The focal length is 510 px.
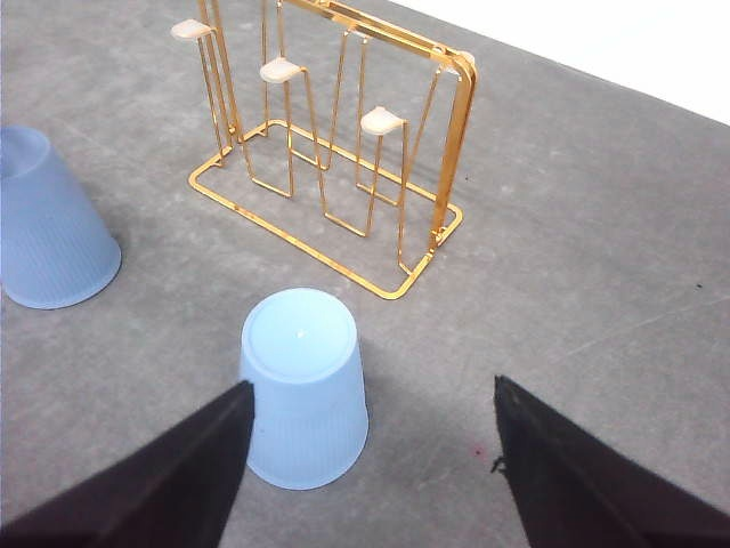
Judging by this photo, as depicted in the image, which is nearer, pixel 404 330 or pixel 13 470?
pixel 13 470

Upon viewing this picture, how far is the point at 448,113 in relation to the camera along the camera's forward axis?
576mm

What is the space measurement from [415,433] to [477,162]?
0.974 ft

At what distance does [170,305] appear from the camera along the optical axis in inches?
15.19

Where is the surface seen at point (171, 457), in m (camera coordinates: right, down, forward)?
(-0.034, 0.031, 0.087)

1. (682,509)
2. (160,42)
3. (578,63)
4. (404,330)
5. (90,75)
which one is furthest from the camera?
(578,63)

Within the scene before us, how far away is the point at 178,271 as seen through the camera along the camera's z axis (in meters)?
0.41

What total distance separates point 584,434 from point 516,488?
0.073ft

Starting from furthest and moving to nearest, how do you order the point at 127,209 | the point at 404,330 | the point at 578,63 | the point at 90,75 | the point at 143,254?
the point at 578,63 → the point at 90,75 → the point at 127,209 → the point at 143,254 → the point at 404,330

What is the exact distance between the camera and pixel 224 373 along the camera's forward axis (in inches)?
13.93

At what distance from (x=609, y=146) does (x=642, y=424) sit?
322 millimetres

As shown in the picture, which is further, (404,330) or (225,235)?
(225,235)

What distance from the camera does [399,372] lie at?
36.5 centimetres

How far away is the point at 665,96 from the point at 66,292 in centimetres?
67.0

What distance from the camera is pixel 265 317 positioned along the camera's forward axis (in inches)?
10.10

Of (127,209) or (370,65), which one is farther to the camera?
(370,65)

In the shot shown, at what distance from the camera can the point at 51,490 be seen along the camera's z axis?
297mm

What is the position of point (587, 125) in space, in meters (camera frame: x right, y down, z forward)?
(0.239, -0.165, 0.582)

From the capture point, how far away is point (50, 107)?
52.3cm

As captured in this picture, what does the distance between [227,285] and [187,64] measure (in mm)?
330

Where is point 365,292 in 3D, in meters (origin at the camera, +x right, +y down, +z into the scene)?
(-0.007, 0.016, 0.408)

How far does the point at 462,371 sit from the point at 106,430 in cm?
23.6

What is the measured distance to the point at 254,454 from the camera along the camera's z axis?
29.8 centimetres
